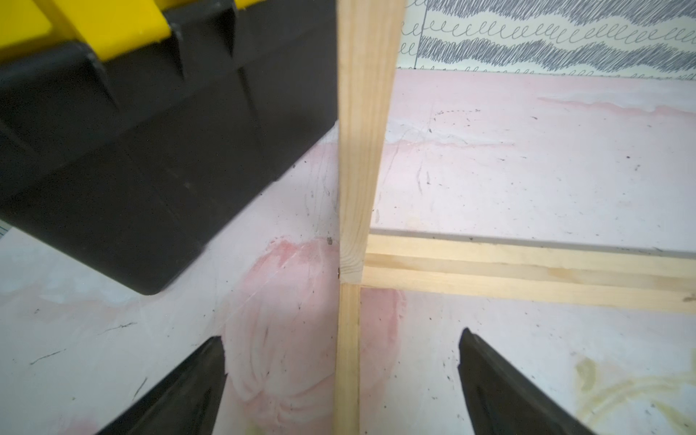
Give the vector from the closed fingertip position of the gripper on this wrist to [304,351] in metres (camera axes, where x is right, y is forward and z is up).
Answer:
(-0.022, 0.043, -0.024)

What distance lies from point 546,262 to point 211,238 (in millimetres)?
205

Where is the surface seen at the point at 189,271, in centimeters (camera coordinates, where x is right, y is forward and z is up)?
(-10.6, 16.8, -3.8)

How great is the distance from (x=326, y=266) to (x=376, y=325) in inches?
1.87

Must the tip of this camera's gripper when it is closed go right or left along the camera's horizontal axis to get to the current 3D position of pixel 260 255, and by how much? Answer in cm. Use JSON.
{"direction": "left", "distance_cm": 5.9}

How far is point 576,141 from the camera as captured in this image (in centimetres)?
25.2

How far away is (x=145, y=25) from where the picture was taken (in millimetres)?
78

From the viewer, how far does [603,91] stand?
1.016ft

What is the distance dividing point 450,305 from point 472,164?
0.136m

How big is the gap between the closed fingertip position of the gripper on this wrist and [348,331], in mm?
29

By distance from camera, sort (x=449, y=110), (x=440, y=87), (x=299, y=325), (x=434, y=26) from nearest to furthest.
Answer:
(x=299, y=325) → (x=449, y=110) → (x=440, y=87) → (x=434, y=26)

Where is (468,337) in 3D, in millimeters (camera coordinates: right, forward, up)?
(48, 93, -45)

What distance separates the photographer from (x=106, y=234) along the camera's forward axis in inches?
4.30

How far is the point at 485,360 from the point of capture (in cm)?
8.0

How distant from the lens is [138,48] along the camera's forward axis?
0.265 feet

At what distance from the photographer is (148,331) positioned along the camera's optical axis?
147 millimetres

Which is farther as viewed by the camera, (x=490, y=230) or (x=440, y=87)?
(x=440, y=87)

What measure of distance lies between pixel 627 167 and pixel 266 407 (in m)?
0.350

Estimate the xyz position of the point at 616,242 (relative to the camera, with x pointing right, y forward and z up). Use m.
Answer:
(0.205, 0.182, -0.022)

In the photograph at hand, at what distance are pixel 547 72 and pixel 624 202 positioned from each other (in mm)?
265

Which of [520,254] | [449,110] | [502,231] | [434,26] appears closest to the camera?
[520,254]

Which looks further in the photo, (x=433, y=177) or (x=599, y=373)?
(x=433, y=177)

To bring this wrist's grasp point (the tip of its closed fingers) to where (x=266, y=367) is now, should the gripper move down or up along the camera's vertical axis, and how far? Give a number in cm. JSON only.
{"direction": "down", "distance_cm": 2.9}

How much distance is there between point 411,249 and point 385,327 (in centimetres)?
5.2

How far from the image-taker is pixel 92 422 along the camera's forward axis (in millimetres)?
122

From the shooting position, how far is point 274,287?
0.525 feet

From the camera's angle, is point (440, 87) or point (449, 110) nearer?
point (449, 110)
